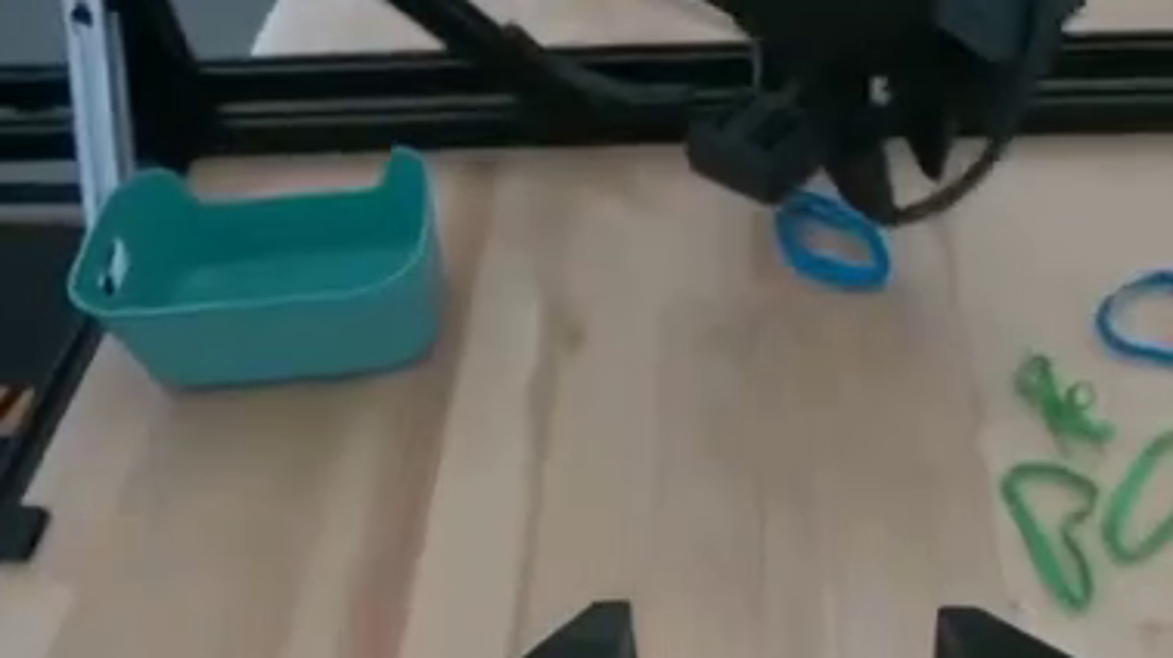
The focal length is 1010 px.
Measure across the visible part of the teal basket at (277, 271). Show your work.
True size ≈ 15.8 cm
Edge pixels: (69, 289), (437, 257)
Size in pixels = sqrt((437 - 69)^2 + (289 - 257)^2) = 369 px
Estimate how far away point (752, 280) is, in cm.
49.9
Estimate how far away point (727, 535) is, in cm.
41.0
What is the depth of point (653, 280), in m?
0.502
